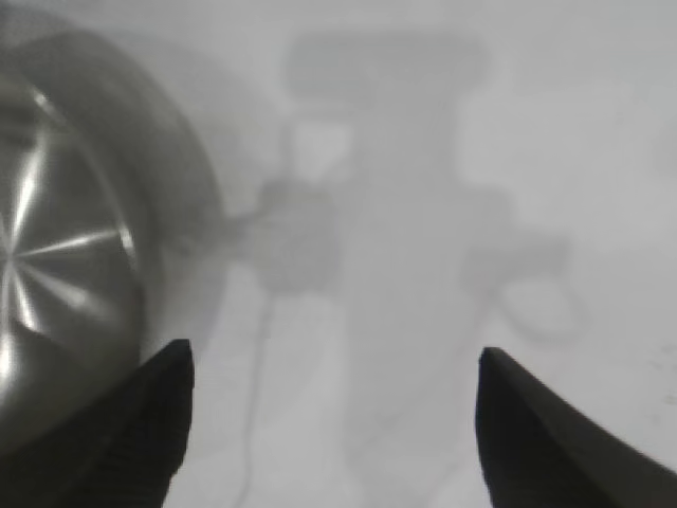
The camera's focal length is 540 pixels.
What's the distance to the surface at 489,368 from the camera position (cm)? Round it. Approx. 12 centimetres
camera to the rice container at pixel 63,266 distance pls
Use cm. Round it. Approx. 30 centimetres
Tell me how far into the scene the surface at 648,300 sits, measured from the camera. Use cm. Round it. Approx. 29 centimetres
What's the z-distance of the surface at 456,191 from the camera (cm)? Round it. Approx. 28 centimetres
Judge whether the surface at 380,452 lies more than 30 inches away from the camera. No
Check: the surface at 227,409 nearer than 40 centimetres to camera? Yes
